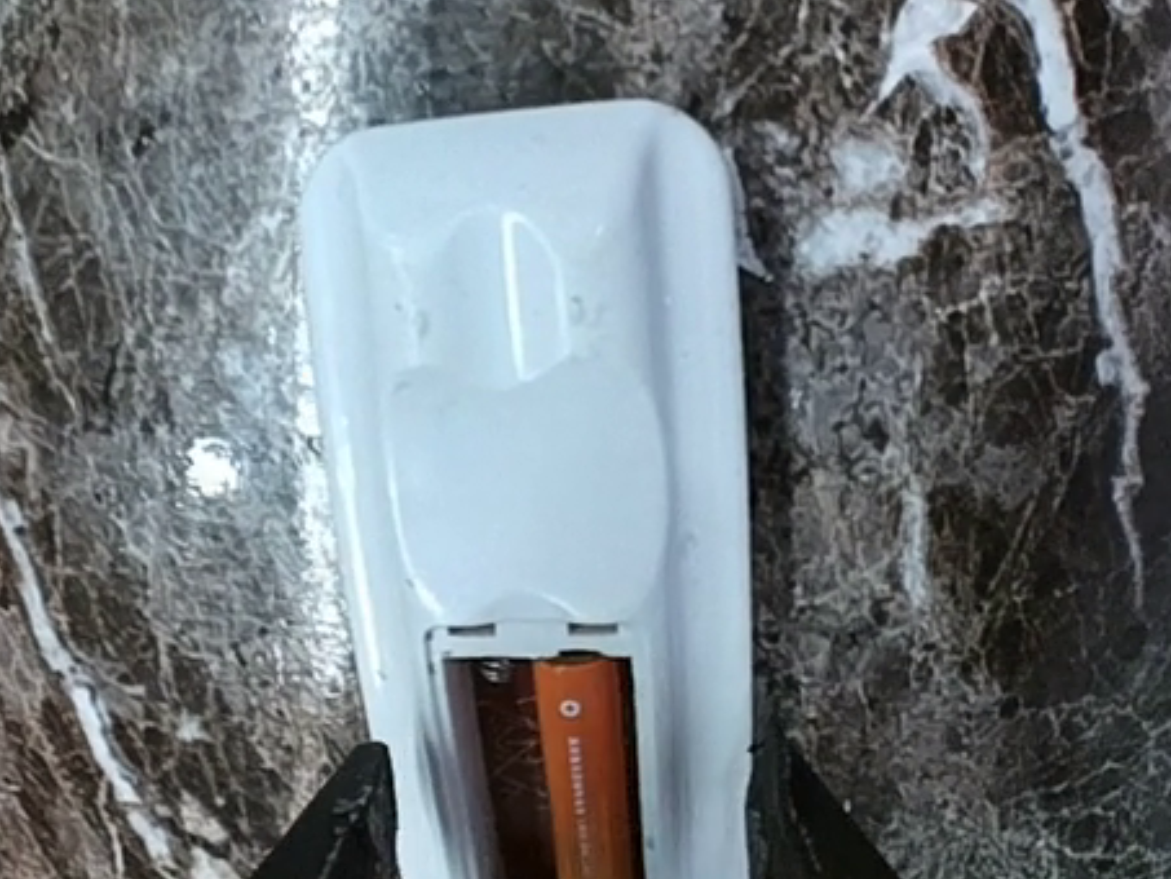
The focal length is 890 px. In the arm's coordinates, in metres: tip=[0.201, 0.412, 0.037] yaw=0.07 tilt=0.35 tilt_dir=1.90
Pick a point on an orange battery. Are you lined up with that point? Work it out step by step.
Orange battery: at (585, 784)
Going straight down, the gripper lands at: (572, 775)
Gap right in the picture ≈ 0.002 m
Gap up in the picture ≈ -0.001 m
Picture right, in the arm's axes = (cos(yaw), sin(yaw)) = (cos(0.07), sin(0.07)) = (0.998, 0.070)
Picture up, in the arm's axes = (-sin(yaw), cos(yaw)) = (-0.070, 0.998)
Move = gap right * picture right + gap up * picture up = 0.002 * (0.998, 0.070) + (-0.001) * (-0.070, 0.998) = (0.002, -0.001) m
New position = tip + move = (0.201, 0.412) + (0.002, -0.001) = (0.203, 0.411) m
Length of the move = sqrt(0.002^2 + (-0.001)^2) = 0.002 m
Lined up (within 0.02 m)? 0.002 < 0.02, so yes
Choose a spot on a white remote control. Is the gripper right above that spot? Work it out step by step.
White remote control: at (528, 487)
Going straight down, the gripper lands at: (572, 775)
Gap right in the picture ≈ -0.003 m
Gap up in the picture ≈ 0.036 m
Picture right, in the arm's axes = (cos(yaw), sin(yaw)) = (cos(0.07), sin(0.07)) = (0.998, 0.070)
Picture up, in the arm's axes = (-sin(yaw), cos(yaw)) = (-0.070, 0.998)
Move = gap right * picture right + gap up * picture up = -0.003 * (0.998, 0.070) + 0.036 * (-0.070, 0.998) = (-0.006, 0.036) m
New position = tip + move = (0.201, 0.412) + (-0.006, 0.036) = (0.195, 0.448) m
Length of the move = sqrt((-0.006)^2 + 0.036^2) = 0.036 m
Lined up (within 0.02 m)? 0.036 >= 0.02, so no
